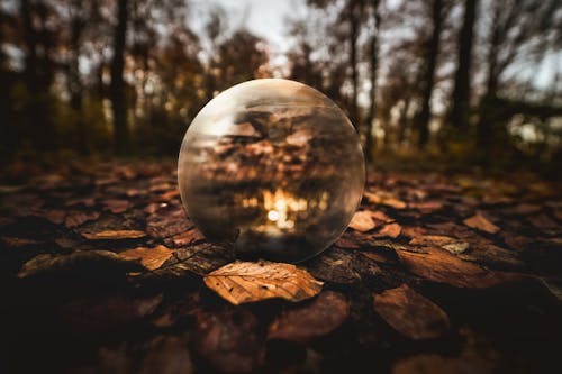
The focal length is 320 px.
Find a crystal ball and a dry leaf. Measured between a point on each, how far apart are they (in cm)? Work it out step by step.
Crystal ball: at (272, 171), depth ≈ 13.2 cm
Dry leaf: at (451, 268), depth ≈ 14.7 cm
Offset across the image ≈ 9.3 cm
Depth offset = 14.7 - 13.2 = 1.5 cm
Total distance = √(offset across the image² + depth offset²) = √(9.3² + 1.5²) = 9.4 cm
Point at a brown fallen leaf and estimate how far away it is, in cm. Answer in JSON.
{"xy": [79, 264], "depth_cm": 12.7}
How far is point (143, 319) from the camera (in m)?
0.113
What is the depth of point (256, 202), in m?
0.135
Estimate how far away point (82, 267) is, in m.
0.128
